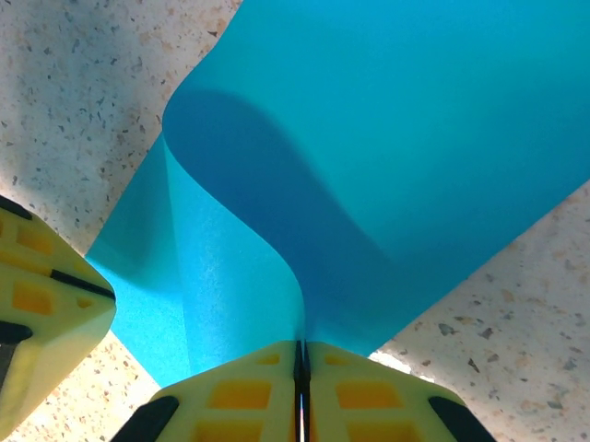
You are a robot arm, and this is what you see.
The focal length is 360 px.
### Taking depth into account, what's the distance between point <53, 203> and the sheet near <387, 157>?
It's about 12.8 cm.

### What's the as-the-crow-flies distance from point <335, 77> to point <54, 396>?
About 18.0 cm apart.

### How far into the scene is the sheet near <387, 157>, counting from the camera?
Looks like 9.4 cm.

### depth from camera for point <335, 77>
Point <335, 77> sits about 9.5 cm away.

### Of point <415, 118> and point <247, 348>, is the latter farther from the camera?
yes

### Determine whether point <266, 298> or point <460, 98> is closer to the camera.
Going with point <460, 98>.

